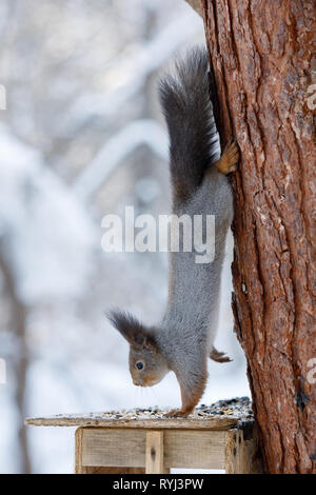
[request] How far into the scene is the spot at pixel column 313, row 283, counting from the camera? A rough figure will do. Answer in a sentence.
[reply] The camera is separated from the spot at pixel column 313, row 283 by 42 inches.
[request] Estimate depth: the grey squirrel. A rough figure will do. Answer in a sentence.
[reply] The range from the camera to the grey squirrel is 46 inches.
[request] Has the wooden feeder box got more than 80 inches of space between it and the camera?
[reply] no
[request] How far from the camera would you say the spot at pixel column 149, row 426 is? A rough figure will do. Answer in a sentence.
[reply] The camera sees the spot at pixel column 149, row 426 at a depth of 44 inches.
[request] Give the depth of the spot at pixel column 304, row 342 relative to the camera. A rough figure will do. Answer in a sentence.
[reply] The estimated depth of the spot at pixel column 304, row 342 from the camera is 42 inches.
